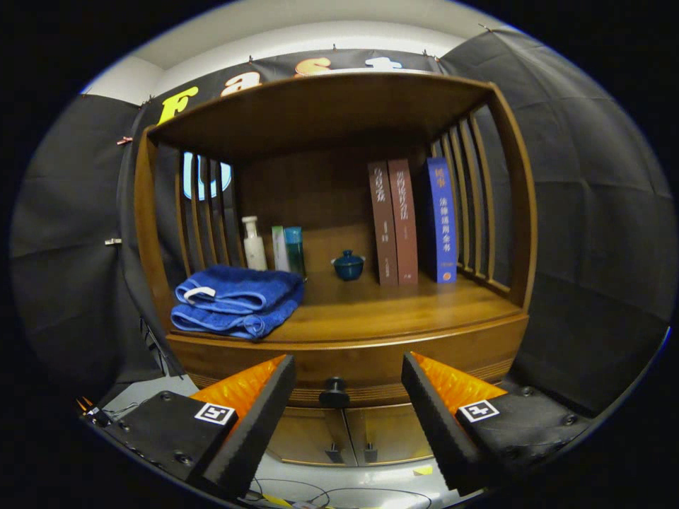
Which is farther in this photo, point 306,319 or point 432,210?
point 432,210

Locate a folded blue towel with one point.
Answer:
(238, 300)

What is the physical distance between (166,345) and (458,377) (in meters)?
1.528

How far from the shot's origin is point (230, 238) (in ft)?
1.750

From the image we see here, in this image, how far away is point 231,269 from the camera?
39.6 cm

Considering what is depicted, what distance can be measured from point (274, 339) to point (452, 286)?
0.312 meters

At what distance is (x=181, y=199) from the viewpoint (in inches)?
13.65

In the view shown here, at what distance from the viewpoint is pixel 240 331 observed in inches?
10.68

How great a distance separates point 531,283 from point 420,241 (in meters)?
0.289

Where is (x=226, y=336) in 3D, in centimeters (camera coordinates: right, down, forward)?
(-15.4, 12.5, 26.8)

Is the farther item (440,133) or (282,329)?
(440,133)

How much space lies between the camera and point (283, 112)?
309 millimetres

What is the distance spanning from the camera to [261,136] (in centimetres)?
40.0

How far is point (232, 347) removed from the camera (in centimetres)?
25.5

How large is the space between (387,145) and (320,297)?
1.529 ft

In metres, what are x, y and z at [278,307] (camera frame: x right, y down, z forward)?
(-0.090, 0.089, 0.323)

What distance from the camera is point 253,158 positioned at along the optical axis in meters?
0.538

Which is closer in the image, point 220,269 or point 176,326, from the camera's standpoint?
point 176,326
